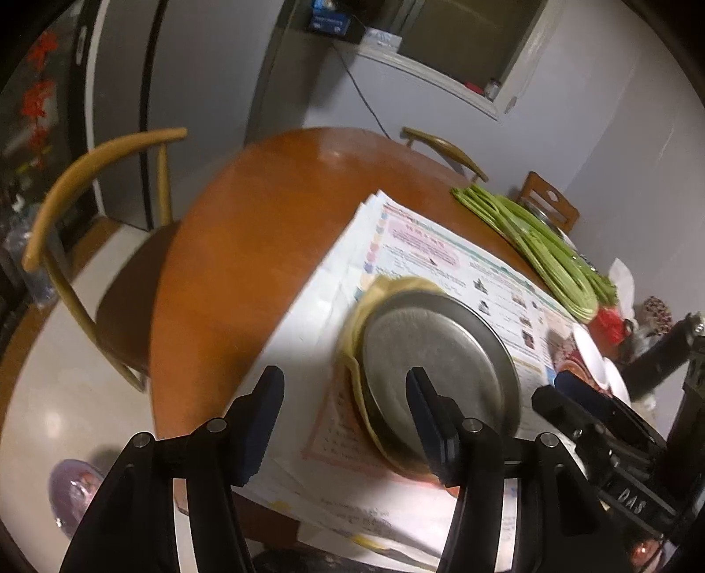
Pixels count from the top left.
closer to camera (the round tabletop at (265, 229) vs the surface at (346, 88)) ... round tabletop at (265, 229)
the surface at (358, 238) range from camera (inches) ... 11.7
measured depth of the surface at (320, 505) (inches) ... 5.1
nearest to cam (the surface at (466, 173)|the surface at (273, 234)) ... surface at (273, 234)
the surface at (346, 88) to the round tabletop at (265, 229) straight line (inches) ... 50.0
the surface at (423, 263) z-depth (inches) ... 12.4
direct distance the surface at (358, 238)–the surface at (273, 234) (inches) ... 3.7
